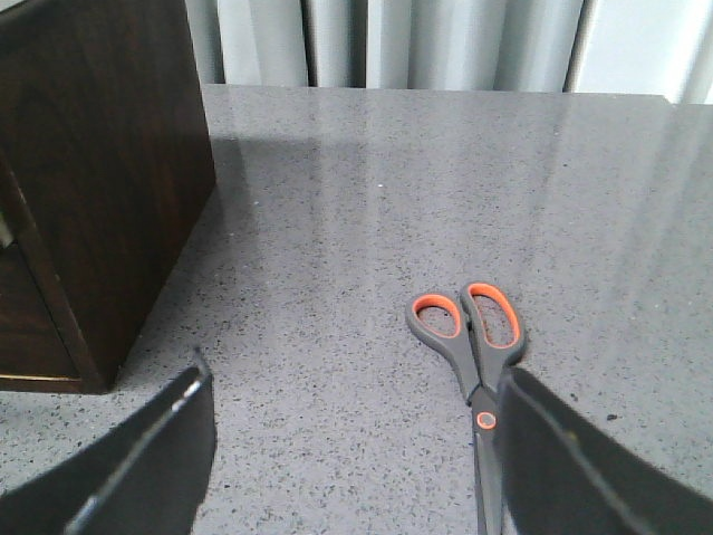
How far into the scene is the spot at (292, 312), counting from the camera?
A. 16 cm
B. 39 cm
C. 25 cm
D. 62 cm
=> B
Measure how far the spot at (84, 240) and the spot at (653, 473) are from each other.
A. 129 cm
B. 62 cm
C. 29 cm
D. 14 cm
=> C
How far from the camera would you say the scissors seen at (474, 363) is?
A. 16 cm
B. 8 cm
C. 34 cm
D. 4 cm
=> C
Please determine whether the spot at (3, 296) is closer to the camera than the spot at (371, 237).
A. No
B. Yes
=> B
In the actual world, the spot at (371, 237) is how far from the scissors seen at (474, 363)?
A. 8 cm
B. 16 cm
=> B
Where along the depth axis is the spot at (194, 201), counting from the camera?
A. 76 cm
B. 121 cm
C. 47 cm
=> C
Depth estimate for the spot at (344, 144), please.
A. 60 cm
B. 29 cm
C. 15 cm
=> A
